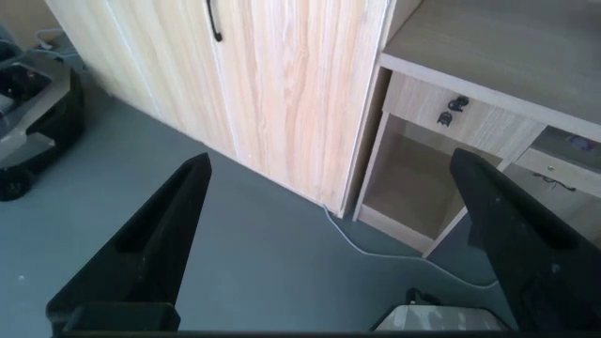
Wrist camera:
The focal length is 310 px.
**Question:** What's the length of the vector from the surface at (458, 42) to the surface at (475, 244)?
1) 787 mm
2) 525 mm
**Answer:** 1

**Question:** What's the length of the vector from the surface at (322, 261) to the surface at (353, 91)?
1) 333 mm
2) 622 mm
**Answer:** 2

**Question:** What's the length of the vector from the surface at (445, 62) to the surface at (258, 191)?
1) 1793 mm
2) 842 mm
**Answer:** 2

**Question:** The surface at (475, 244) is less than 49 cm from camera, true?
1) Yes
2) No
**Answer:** 2

